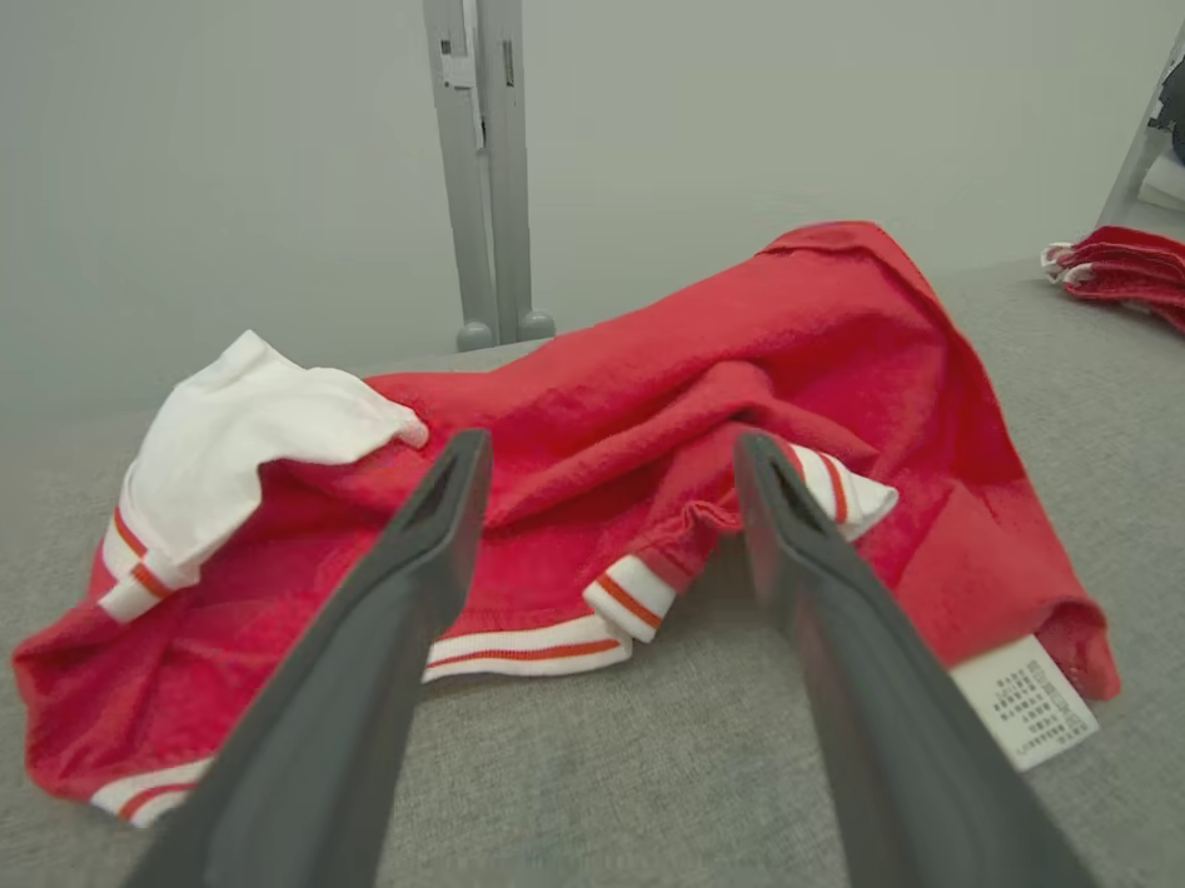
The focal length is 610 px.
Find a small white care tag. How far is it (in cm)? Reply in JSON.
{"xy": [1030, 708], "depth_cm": 16.5}
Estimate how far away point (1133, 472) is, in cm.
26.2
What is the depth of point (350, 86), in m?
0.501
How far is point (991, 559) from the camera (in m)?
0.176
